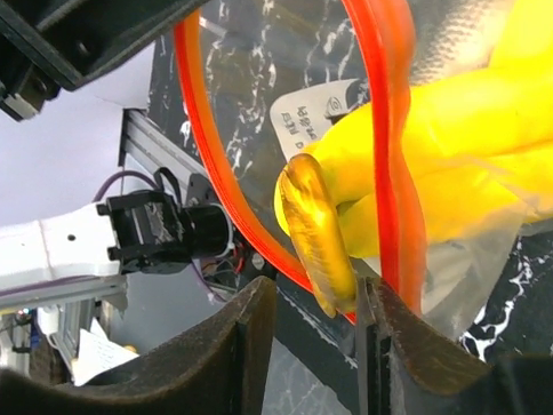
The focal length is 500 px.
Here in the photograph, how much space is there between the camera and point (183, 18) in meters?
0.183

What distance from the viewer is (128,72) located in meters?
0.776

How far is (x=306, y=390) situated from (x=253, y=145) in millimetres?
275

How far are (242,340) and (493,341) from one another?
308 mm

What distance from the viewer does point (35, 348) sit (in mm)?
1237

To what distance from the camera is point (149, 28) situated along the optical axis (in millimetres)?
185

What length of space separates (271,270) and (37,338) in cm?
91.0

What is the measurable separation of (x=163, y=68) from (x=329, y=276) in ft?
2.054

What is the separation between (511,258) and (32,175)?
696 mm

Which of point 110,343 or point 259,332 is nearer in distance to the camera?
point 259,332

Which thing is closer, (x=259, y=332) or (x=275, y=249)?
(x=259, y=332)

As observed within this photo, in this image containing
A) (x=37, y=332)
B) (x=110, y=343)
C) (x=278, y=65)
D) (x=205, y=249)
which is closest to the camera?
(x=278, y=65)

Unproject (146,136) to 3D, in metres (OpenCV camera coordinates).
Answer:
(-0.192, -0.106, 0.783)

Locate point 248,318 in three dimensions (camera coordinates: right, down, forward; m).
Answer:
(-0.006, 0.024, 0.109)

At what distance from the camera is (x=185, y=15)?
182 mm

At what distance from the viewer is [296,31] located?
0.499 m

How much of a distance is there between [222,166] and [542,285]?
0.233 metres

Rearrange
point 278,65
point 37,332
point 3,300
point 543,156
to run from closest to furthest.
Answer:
point 543,156 < point 278,65 < point 3,300 < point 37,332

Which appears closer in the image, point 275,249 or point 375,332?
point 375,332

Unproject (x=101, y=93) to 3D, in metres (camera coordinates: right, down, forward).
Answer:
(-0.259, -0.170, 0.788)

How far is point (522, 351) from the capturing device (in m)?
0.329

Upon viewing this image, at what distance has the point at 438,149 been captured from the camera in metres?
0.188

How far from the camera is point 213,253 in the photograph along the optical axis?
0.579 metres
